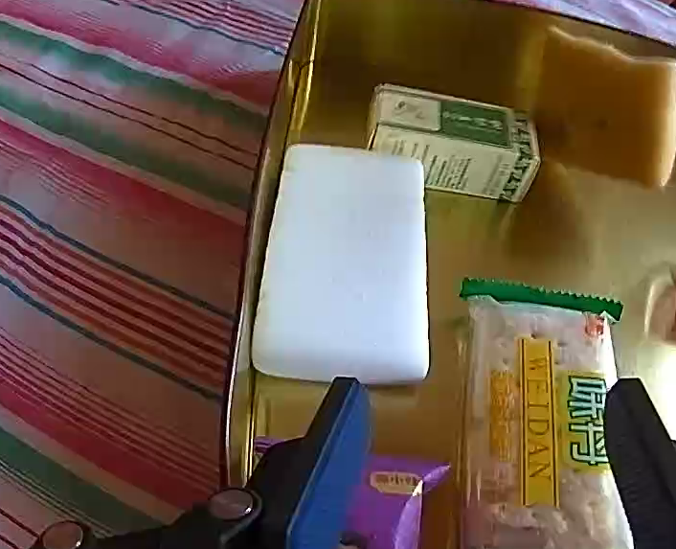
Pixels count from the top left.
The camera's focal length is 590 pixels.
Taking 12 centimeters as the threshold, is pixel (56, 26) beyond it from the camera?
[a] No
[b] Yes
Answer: b
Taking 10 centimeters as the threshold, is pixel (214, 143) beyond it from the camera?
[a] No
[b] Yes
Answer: b
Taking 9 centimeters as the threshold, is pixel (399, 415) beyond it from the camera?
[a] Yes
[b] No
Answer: a
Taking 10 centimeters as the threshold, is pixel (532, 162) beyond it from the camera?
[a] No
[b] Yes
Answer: b
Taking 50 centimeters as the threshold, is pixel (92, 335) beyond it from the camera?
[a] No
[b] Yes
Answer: a
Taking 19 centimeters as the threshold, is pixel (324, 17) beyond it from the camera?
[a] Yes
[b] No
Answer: a
